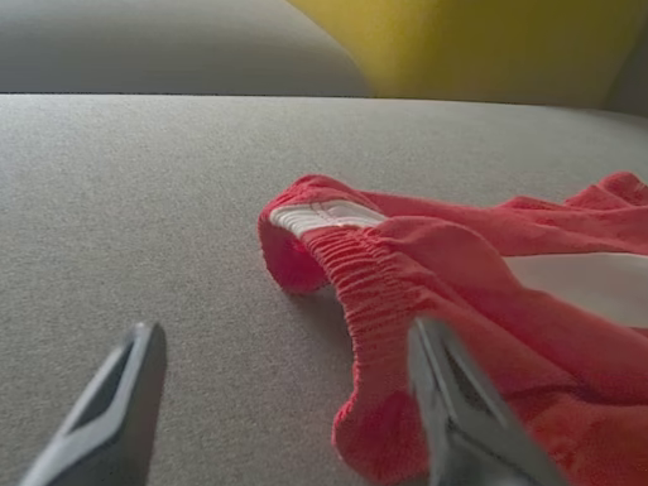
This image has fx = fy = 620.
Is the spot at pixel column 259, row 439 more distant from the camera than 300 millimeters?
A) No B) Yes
A)
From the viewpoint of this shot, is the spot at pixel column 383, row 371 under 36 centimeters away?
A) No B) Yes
B)
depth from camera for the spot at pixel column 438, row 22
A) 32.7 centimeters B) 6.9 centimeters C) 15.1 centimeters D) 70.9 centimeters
D)
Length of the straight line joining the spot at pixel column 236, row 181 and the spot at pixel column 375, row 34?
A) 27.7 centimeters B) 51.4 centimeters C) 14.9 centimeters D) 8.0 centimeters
B)
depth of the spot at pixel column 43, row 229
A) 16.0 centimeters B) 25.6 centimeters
B)
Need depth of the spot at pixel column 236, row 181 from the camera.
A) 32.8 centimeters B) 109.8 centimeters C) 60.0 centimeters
A)
